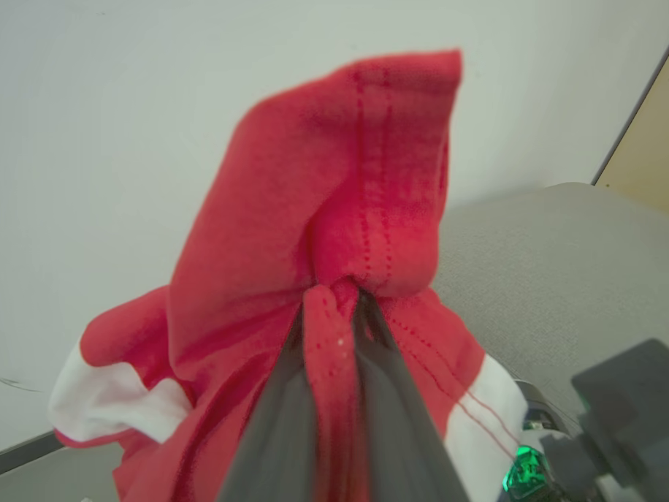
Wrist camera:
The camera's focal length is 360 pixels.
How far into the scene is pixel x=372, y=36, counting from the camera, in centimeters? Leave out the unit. 52.4
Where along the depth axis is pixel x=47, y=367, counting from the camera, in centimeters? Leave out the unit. 46.8
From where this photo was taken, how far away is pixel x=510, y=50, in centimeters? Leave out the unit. 71.8
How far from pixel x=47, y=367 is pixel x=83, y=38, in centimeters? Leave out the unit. 41.0
